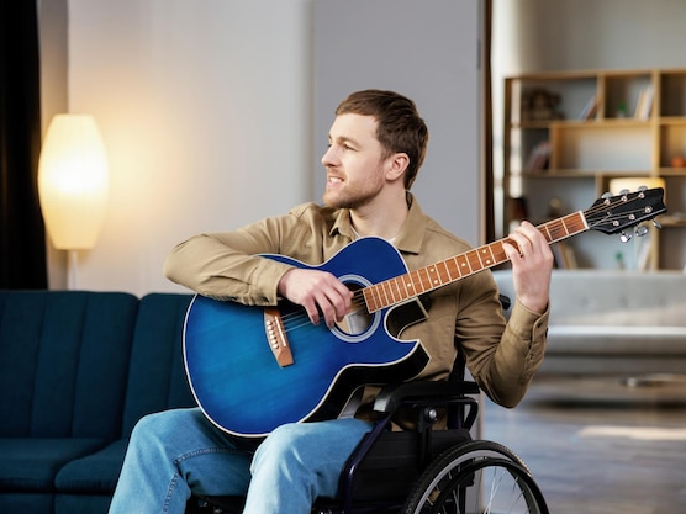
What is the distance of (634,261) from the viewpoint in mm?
8569

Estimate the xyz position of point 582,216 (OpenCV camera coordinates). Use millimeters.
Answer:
(427, -72, 1999)

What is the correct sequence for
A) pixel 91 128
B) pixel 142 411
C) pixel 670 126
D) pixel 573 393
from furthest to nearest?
1. pixel 670 126
2. pixel 573 393
3. pixel 91 128
4. pixel 142 411

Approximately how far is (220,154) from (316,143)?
327mm

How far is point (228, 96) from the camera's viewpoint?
11.7 ft

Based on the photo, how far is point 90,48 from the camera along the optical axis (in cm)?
370

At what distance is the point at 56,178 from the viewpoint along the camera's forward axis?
3.64 metres

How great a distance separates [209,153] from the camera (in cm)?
359

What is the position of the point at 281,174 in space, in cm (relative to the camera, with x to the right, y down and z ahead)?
(-19, -26, 354)

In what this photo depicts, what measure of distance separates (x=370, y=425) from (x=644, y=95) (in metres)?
6.94

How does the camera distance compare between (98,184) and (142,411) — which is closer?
(142,411)

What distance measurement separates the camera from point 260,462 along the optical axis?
1.93m

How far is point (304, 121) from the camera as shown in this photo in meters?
3.54

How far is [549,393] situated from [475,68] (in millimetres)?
4005

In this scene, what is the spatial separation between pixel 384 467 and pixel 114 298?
139 cm

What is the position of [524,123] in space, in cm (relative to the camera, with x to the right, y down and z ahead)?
(141, -103, 868)

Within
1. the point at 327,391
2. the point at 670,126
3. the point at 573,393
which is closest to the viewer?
the point at 327,391

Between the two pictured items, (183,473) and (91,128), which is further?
(91,128)

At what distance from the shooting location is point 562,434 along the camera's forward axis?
5.47m

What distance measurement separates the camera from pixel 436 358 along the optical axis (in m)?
2.19

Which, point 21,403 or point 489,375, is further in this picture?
point 21,403

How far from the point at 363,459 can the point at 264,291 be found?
1.20 feet

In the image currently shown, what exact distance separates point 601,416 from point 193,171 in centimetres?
331
